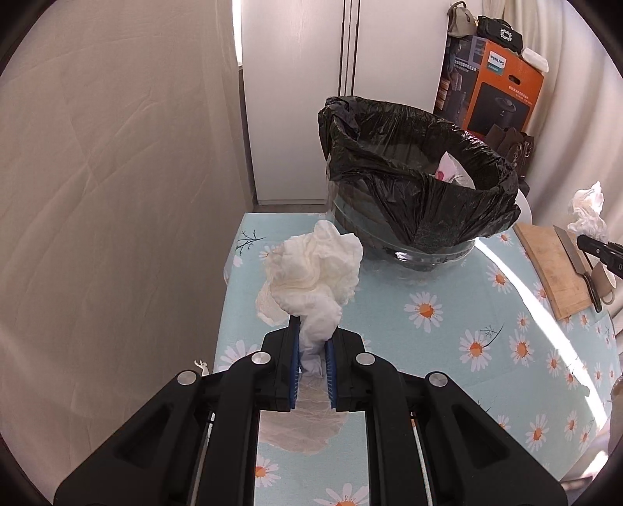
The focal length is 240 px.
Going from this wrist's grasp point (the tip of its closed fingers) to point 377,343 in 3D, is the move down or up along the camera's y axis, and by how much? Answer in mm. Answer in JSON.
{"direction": "down", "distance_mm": 75}

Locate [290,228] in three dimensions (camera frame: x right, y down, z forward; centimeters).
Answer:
(-3.4, -4.0, 38.8)

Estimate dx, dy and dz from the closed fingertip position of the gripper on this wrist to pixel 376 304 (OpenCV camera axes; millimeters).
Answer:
(85, 34, 172)

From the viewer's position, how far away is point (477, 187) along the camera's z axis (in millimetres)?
283

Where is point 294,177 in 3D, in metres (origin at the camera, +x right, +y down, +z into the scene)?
(-0.099, -0.449, 1.379)

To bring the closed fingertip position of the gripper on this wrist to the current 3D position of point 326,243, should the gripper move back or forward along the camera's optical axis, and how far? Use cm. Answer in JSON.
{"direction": "back", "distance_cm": 1.8}

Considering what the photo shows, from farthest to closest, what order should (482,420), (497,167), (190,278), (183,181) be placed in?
(190,278) > (183,181) > (497,167) > (482,420)

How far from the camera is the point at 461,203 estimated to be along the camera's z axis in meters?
0.18

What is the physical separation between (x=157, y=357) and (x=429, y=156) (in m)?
0.66

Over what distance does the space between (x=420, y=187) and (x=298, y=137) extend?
45.41 inches

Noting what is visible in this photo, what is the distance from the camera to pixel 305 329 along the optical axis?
97mm

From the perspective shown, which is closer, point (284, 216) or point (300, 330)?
point (300, 330)

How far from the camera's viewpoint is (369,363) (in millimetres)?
73

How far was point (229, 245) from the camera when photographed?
0.92m

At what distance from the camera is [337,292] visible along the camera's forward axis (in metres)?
0.11

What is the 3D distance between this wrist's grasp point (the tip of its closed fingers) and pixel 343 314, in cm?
17.4

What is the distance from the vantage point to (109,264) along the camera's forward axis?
0.28m

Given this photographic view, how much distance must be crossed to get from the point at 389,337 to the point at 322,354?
0.20 metres

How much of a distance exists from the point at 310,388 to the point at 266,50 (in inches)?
48.53

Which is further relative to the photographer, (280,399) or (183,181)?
(183,181)

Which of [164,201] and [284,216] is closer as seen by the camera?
[284,216]

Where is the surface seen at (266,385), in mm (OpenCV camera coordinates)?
(-14, 42, 67)

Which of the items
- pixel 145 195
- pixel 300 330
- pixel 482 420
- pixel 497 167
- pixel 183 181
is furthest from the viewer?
pixel 183 181

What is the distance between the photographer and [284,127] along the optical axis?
3.712 feet

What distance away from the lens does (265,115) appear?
1069 millimetres

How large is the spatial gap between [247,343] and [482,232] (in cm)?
29.1

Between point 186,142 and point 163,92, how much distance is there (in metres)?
0.17
